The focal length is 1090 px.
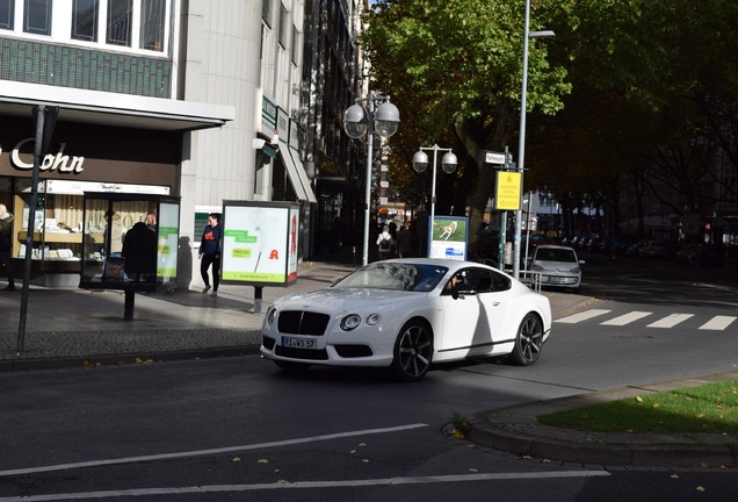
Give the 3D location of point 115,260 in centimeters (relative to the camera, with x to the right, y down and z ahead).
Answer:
(-406, 16, 1744)

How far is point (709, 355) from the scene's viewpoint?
1625 cm

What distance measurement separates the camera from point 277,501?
255 inches

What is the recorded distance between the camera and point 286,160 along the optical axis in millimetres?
33562

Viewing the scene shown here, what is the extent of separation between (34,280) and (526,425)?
1720cm

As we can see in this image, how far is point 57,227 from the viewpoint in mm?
23844

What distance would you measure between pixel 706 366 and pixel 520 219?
1550 centimetres

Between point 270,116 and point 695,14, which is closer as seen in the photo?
point 270,116

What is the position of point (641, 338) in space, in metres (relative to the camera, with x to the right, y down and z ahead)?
(4.70, 1.51, 18.81)

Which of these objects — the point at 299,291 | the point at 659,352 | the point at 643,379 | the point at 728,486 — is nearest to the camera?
the point at 728,486

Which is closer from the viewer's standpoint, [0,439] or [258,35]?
[0,439]

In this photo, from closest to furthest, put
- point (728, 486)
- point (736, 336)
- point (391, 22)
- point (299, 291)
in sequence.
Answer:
1. point (728, 486)
2. point (736, 336)
3. point (299, 291)
4. point (391, 22)

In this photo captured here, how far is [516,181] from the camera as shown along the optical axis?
88.9 ft

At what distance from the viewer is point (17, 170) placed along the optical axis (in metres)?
23.0

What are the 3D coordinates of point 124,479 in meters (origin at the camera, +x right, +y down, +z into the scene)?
(-1.55, 1.44, 6.89)

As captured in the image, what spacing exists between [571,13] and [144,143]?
1734cm

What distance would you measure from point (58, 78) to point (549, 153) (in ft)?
109

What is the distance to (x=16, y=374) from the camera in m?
11.8

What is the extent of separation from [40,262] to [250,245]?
6.31 metres

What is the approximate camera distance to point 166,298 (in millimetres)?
22344

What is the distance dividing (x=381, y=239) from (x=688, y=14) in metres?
15.5

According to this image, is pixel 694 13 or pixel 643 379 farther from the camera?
pixel 694 13

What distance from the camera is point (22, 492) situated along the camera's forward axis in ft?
21.1
